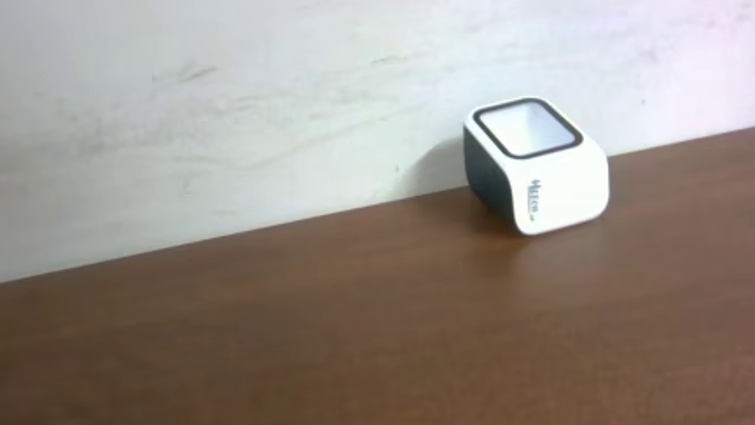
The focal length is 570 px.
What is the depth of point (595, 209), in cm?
49.8
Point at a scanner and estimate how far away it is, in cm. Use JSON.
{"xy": [535, 165], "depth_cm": 48.0}
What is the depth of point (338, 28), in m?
0.539
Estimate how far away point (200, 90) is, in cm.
56.0
